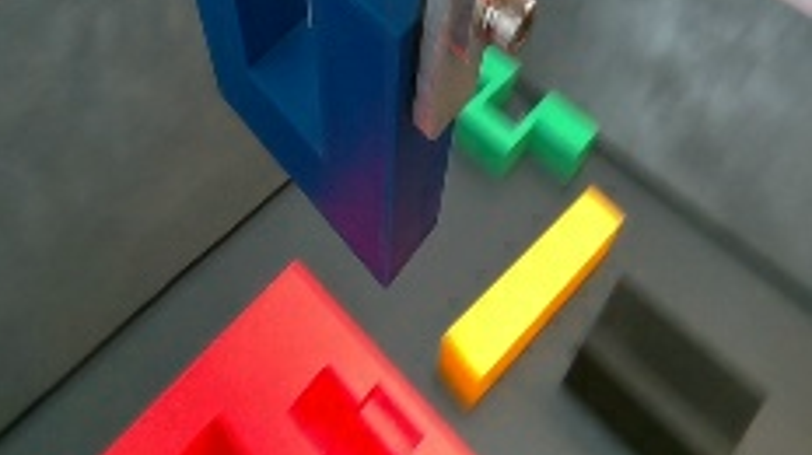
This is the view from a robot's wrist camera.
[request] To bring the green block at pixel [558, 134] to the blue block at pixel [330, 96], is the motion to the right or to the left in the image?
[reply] Left
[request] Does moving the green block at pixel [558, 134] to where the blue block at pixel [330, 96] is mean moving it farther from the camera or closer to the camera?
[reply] Closer
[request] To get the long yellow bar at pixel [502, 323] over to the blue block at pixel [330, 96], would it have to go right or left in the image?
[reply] Left
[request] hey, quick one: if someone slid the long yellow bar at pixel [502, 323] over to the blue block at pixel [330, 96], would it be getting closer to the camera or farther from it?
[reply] Closer
